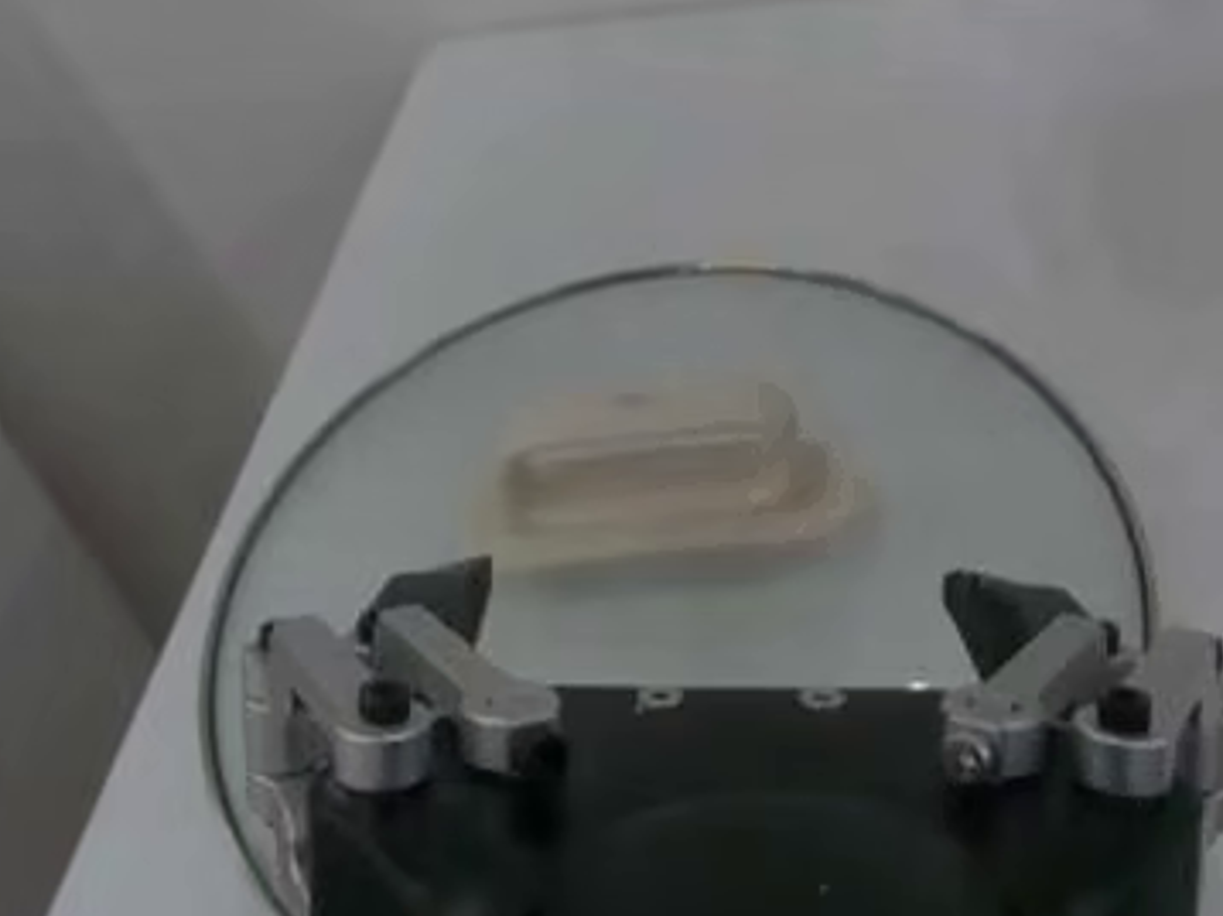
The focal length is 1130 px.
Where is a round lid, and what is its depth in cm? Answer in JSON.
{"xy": [971, 483], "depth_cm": 35.6}
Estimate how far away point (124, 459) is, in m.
0.91
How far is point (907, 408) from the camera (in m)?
0.38
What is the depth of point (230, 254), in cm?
77.7
